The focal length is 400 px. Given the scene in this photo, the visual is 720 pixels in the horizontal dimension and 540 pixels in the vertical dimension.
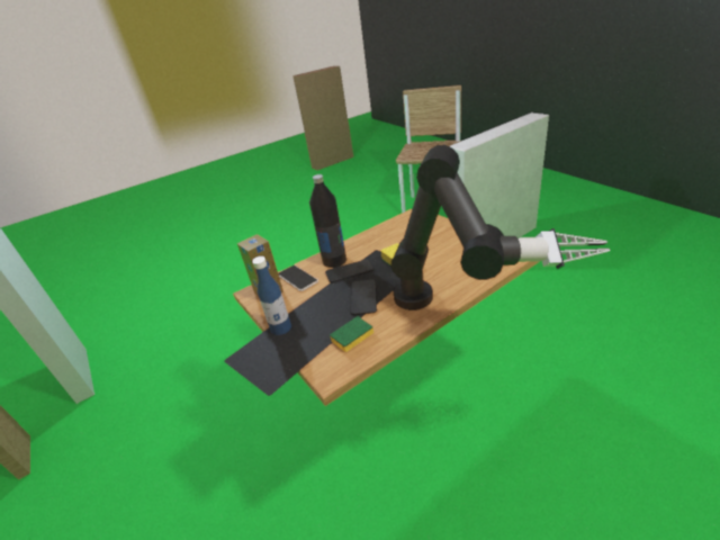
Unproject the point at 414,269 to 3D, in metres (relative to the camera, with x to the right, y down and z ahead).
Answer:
(0.144, -0.001, 1.063)

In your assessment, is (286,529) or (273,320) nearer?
(273,320)

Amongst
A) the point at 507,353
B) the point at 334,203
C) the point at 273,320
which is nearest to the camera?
the point at 273,320

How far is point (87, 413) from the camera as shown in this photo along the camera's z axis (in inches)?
75.36

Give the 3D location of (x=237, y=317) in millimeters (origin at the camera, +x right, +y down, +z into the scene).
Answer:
(-719, 282, 2375)

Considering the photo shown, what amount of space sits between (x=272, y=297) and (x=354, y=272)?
34.3 cm

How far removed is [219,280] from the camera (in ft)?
9.02

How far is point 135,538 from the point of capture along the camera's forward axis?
1404mm

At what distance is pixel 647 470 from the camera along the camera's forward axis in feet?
4.45

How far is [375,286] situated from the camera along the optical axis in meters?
1.24

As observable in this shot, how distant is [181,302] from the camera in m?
2.60

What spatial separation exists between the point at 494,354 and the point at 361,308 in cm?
98.3

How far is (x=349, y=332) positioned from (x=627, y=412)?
1.22m

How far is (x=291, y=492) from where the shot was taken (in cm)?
146.3

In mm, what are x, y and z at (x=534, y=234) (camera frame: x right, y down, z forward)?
(1167, -236, 2688)

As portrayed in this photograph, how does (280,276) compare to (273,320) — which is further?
(280,276)

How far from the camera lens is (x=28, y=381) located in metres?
2.16

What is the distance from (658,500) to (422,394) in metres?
0.84

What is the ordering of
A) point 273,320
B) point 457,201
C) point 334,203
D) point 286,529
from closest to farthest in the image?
point 457,201
point 273,320
point 334,203
point 286,529

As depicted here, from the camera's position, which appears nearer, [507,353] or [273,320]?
[273,320]

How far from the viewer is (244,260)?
1.23m

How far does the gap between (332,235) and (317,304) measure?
23.9 centimetres

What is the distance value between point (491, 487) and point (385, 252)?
88.4cm
